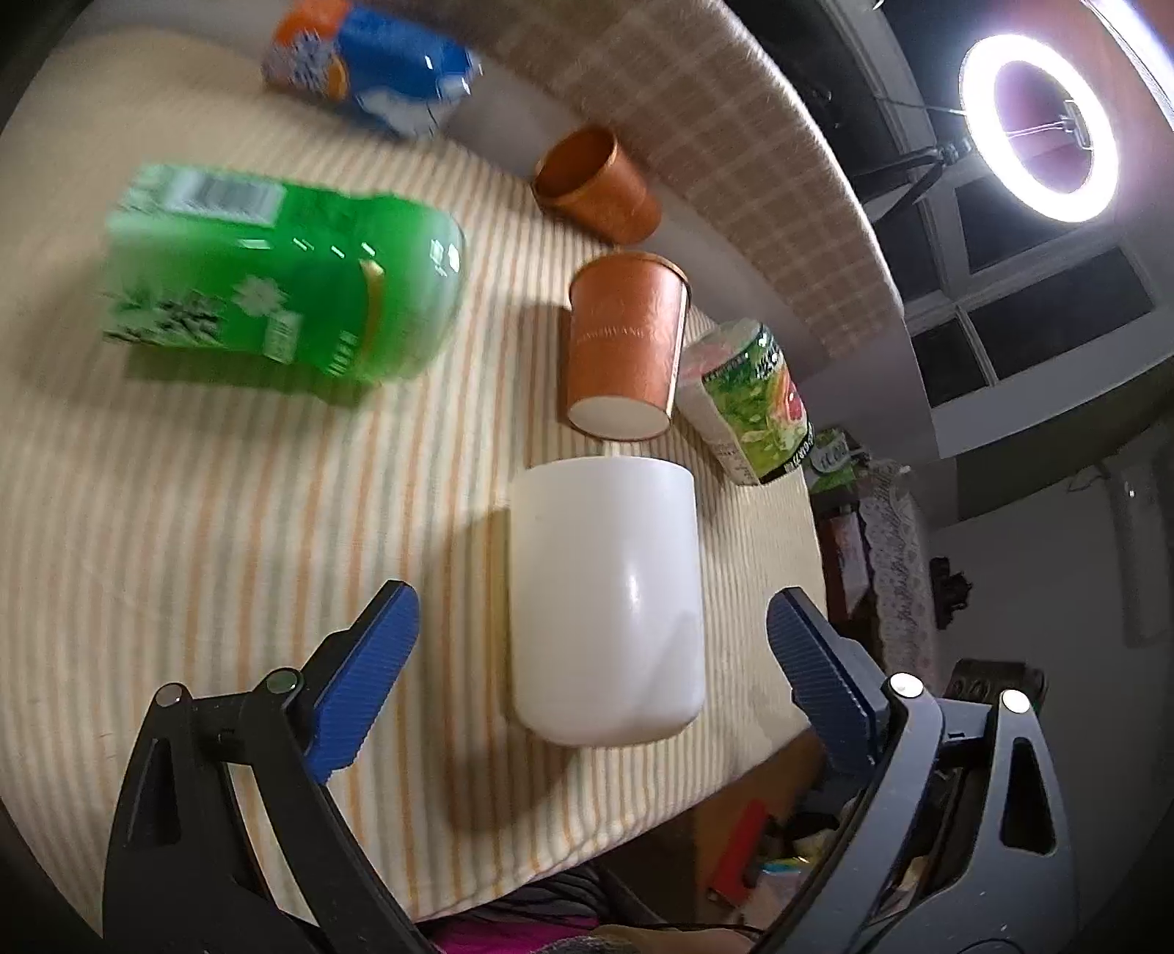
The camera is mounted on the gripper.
Q1. Using the green bottle as the anchor, which vertical direction in the image is the white cup? Answer up or down. Format: JSON
A1. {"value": "down"}

Q2. Determine if the white cup sits right or left of the green bottle in the picture. Format: JSON
A2. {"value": "right"}

Q3. Camera-relative depth: does the green bottle move closer or farther to get to the white cup? Format: JSON
A3. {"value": "farther"}

Q4. Is the white cup too wide to fit between the fingers when they open to 10 cm? Format: JSON
A4. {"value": false}

